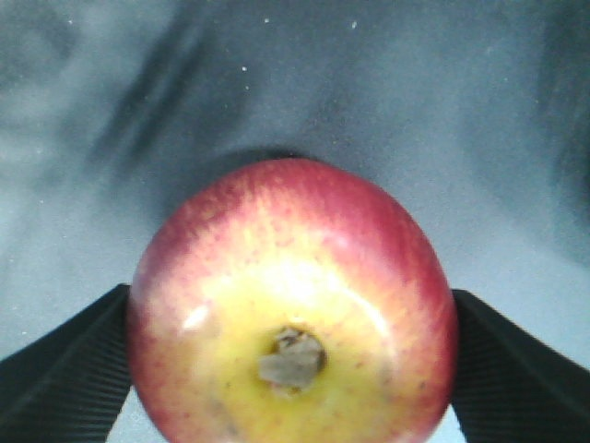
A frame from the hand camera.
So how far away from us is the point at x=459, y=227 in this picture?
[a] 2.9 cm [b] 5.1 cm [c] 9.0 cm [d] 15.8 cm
d

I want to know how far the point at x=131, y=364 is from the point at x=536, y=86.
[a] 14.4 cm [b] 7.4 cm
a

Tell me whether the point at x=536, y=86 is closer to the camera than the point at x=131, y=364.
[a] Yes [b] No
b

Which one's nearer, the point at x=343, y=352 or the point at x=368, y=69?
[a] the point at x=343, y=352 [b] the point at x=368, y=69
a

